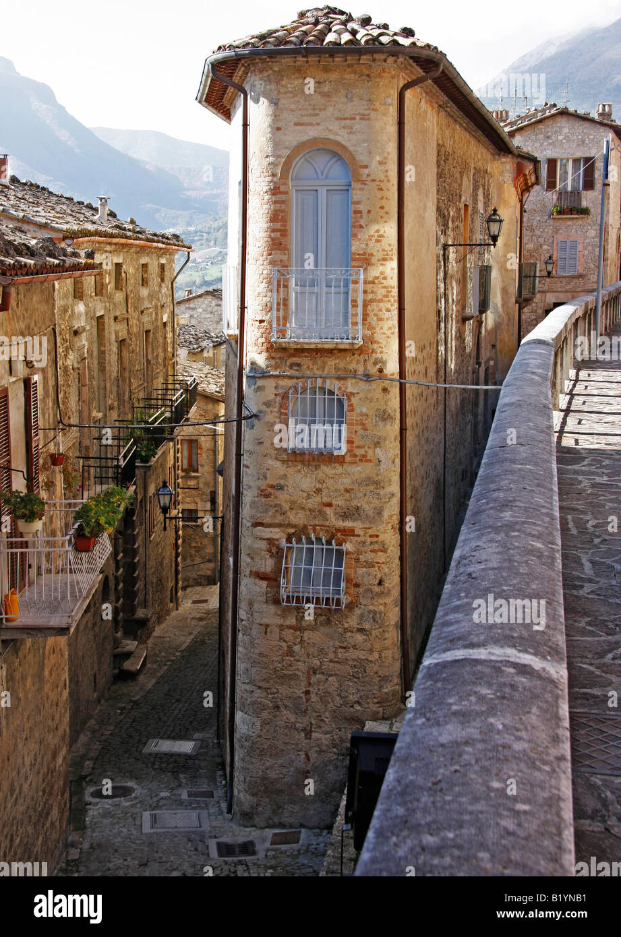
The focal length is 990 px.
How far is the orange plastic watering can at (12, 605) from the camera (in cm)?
1039.8
